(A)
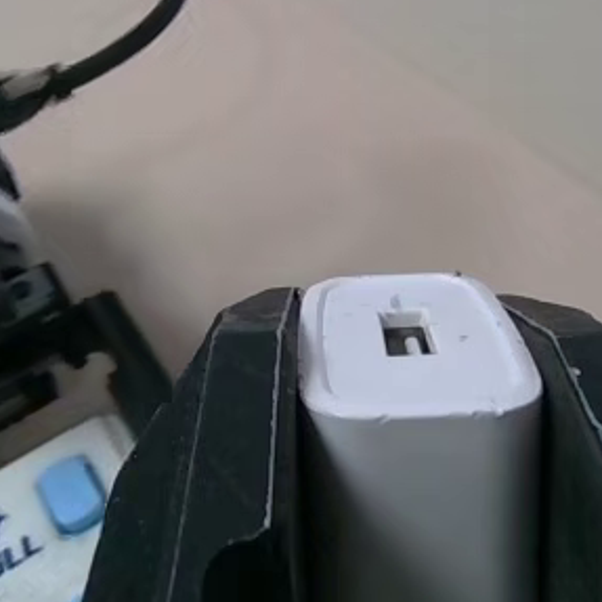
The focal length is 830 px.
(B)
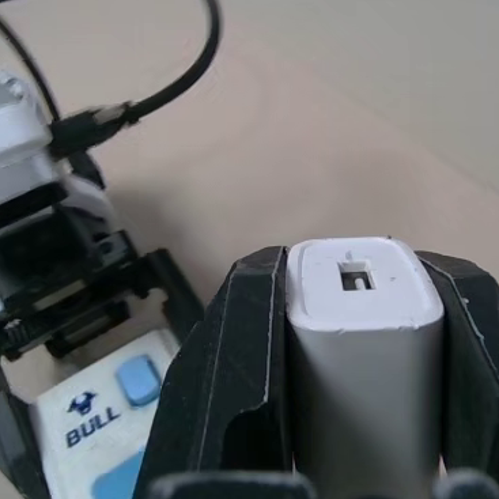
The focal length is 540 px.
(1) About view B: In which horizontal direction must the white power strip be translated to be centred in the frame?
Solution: right
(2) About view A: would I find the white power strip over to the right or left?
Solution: left
